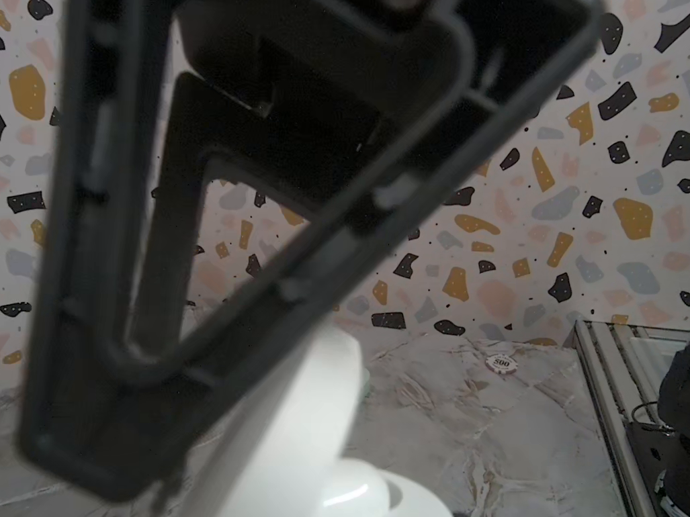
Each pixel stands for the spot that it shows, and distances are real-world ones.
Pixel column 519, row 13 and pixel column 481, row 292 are 687 millimeters apart.
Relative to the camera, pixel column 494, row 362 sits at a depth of 592 millimeters.
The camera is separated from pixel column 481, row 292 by 711 millimeters.
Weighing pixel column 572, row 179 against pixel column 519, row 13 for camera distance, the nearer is pixel column 519, row 13.
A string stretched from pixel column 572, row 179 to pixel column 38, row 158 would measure 739 millimeters.
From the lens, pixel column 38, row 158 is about 634 millimeters away.
